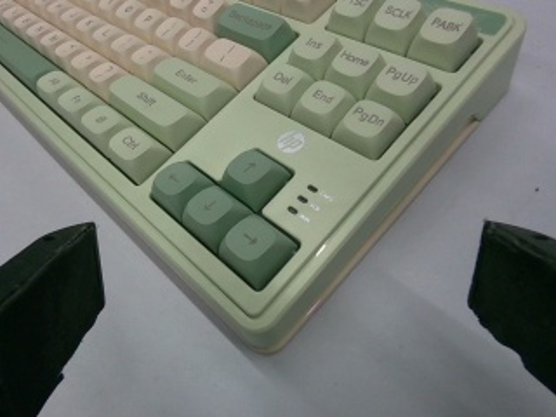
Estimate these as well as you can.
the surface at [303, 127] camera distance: 0.14 m
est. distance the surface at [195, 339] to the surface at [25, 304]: 0.07 m
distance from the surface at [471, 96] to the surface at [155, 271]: 0.13 m
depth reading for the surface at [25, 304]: 0.06 m
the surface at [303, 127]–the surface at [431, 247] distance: 0.06 m
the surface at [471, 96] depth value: 0.14 m
